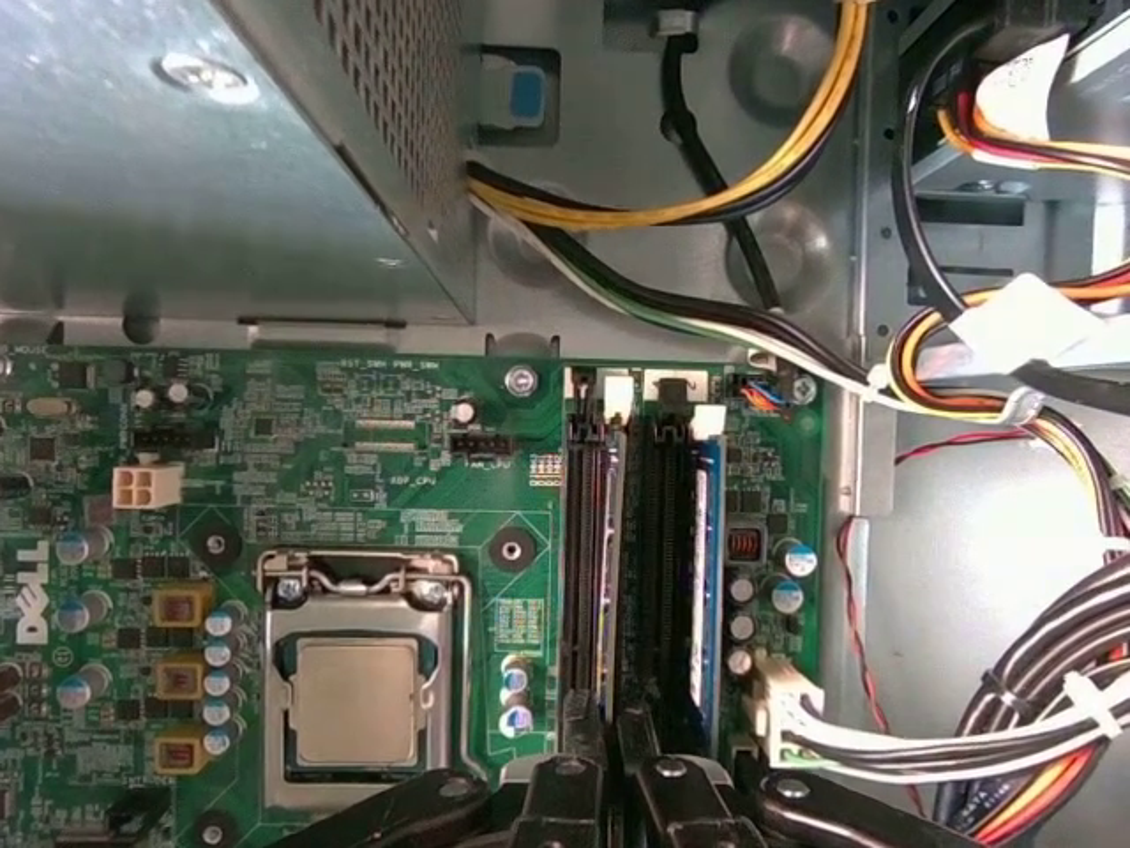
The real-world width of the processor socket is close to 3 cm.
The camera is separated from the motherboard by 18 cm.
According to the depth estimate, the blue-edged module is 16 cm from the camera.
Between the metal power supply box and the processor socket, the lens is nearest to the metal power supply box.
